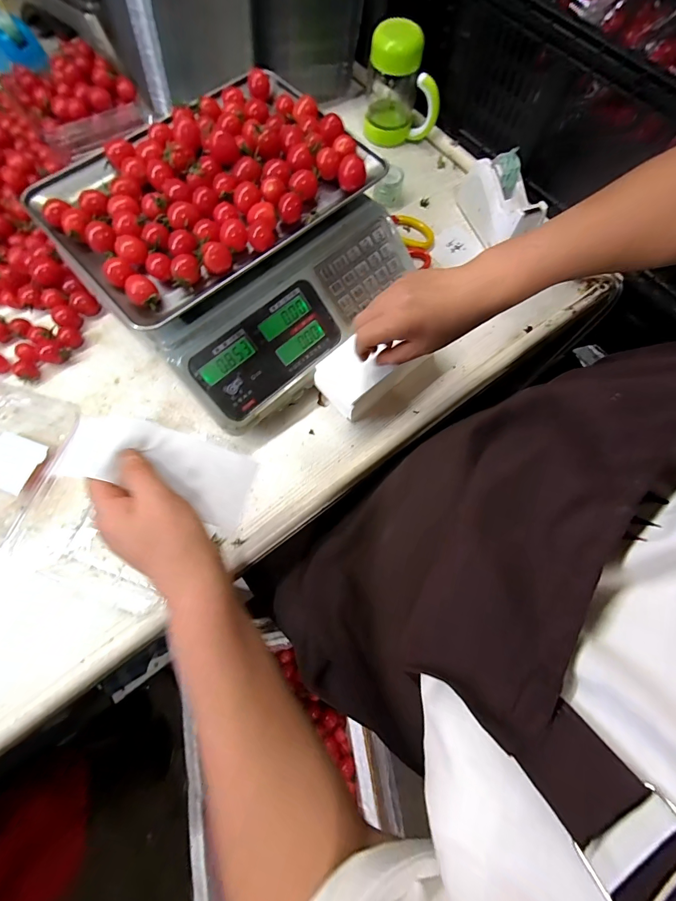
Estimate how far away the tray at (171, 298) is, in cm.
38.6
